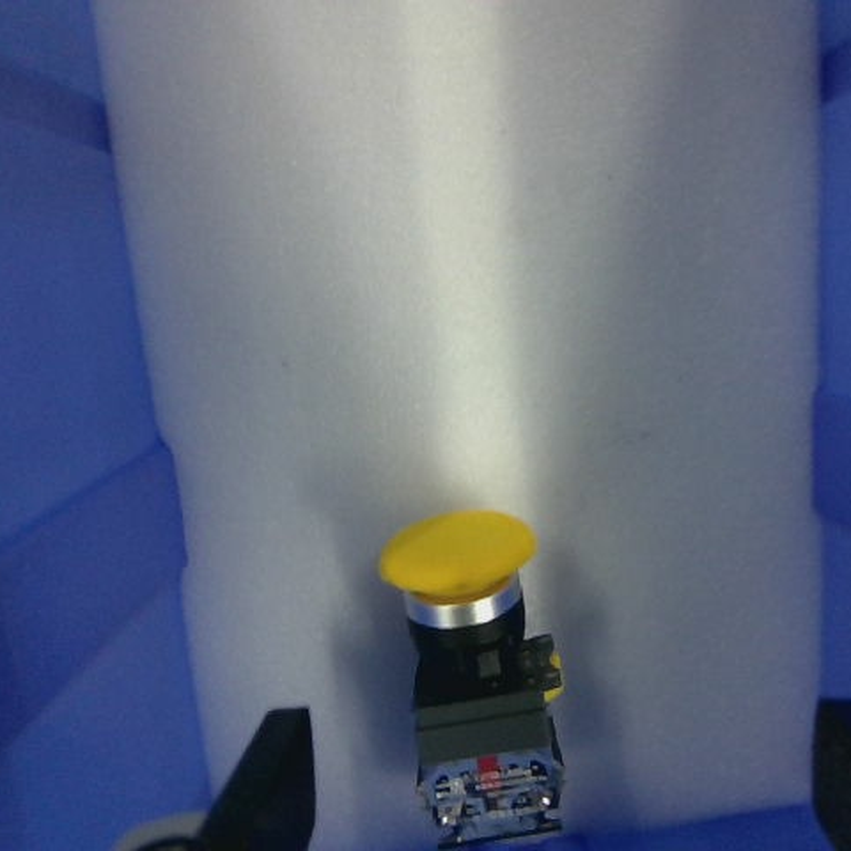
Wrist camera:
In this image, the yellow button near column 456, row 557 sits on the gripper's left.
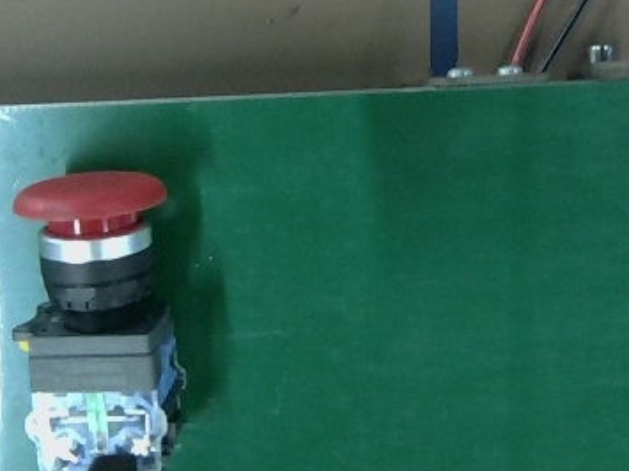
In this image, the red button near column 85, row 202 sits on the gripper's left.
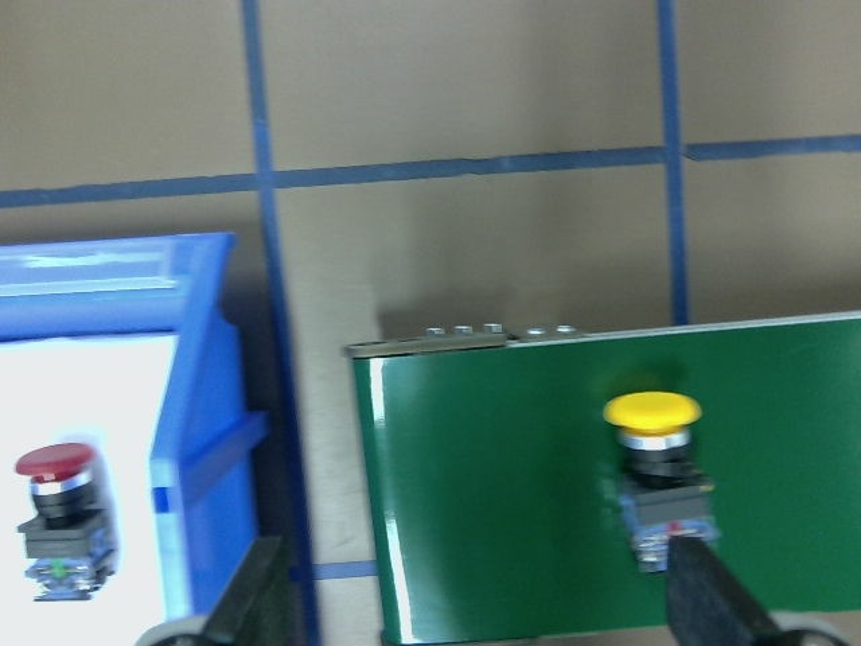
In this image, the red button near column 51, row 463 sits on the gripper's left.
